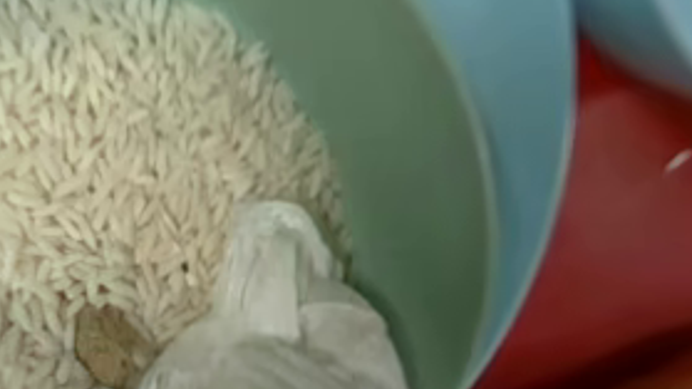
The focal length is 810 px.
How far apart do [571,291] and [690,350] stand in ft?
0.13

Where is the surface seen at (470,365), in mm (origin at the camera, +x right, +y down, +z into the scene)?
(20, 28, 132)

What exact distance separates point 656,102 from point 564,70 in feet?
0.16

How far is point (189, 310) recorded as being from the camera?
0.14m

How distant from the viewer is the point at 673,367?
20.5 centimetres

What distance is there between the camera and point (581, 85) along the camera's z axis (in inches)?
7.53

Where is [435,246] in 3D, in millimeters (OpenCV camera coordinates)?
(15, 9, 138)

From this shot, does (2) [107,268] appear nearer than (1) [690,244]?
Yes

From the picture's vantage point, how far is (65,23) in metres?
0.14

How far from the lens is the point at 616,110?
0.20 meters

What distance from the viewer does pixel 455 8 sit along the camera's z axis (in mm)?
165

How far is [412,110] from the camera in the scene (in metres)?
0.13

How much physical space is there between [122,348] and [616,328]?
128 millimetres

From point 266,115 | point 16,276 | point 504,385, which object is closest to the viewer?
point 16,276

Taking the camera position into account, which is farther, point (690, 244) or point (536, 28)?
point (690, 244)

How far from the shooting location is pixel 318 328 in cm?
13.5

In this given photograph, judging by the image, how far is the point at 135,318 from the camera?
13.9 centimetres

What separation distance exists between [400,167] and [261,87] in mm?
32

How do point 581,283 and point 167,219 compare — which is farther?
point 581,283

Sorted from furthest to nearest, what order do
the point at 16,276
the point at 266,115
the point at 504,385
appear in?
the point at 504,385 > the point at 266,115 > the point at 16,276

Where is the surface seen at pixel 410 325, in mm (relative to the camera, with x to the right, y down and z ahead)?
(11, 23, 143)

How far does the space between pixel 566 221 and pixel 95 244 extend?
11.3 centimetres

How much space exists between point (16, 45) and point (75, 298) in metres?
0.04
